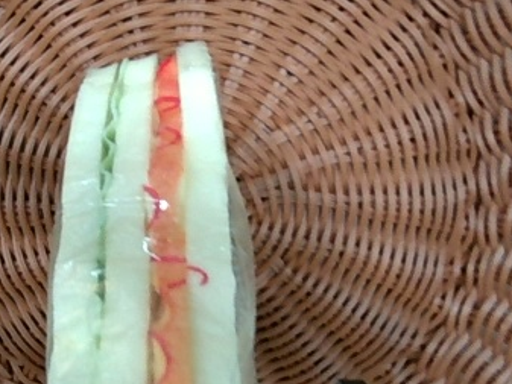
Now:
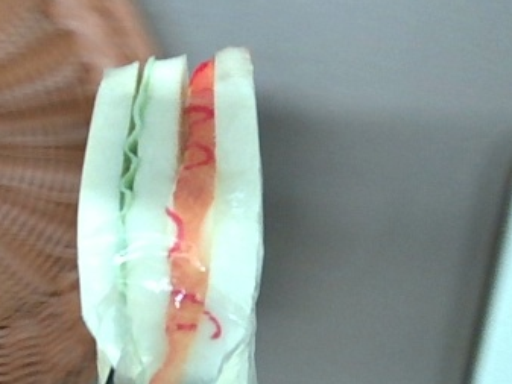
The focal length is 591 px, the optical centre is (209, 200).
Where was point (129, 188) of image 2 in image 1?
moved
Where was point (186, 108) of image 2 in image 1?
moved
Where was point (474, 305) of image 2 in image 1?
out of view
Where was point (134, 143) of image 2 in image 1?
moved
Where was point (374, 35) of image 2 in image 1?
out of view
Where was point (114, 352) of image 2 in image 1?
moved
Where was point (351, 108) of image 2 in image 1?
out of view
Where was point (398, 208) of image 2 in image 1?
out of view
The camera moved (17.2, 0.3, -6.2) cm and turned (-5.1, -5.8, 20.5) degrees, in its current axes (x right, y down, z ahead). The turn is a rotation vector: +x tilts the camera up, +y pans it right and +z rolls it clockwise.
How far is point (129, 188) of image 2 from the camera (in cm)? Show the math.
In image 1: it moved, so can't triangulate
Estimated depth ≈ 15.9 cm
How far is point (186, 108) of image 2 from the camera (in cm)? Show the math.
In image 1: it moved, so can't triangulate
Estimated depth ≈ 17.6 cm
